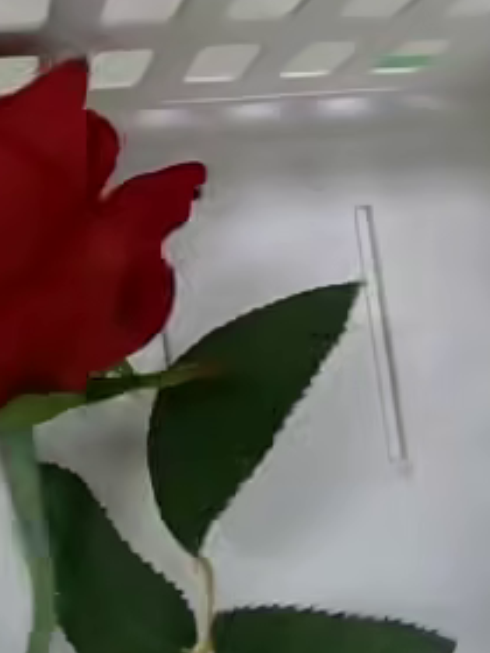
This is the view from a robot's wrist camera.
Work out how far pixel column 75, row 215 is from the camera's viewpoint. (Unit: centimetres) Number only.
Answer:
16.1
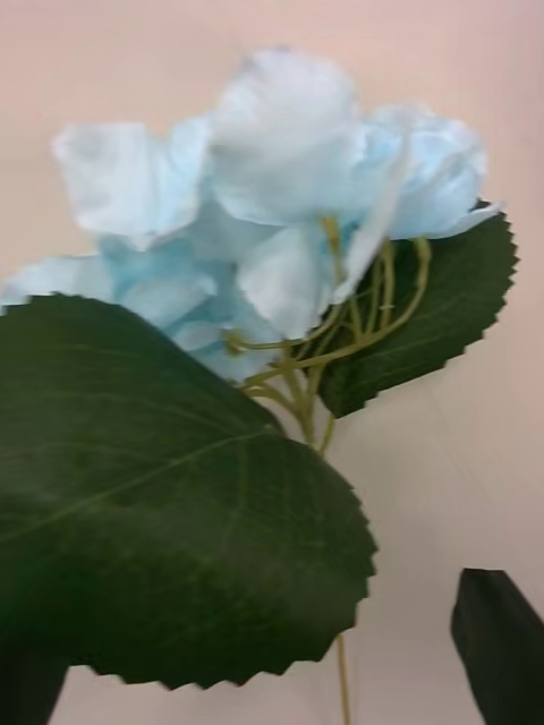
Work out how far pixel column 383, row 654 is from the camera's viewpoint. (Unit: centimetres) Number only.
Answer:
20.2
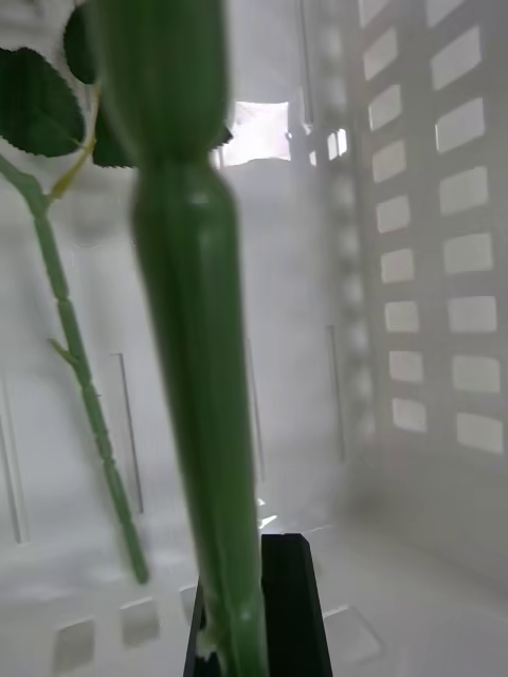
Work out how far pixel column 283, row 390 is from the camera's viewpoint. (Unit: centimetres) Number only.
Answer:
21.2
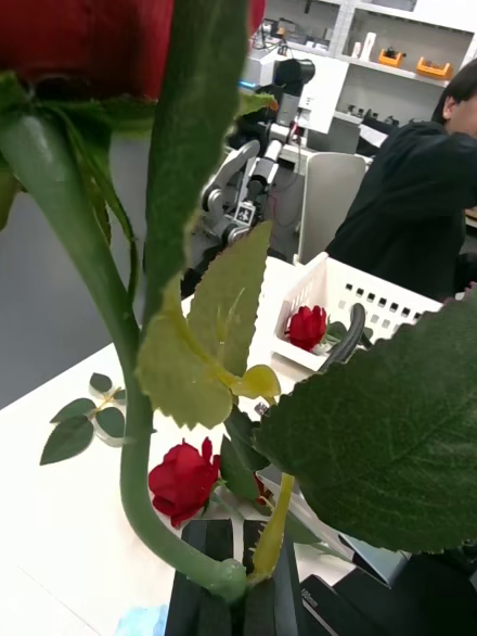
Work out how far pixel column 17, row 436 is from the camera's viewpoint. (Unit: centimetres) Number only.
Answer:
49.7
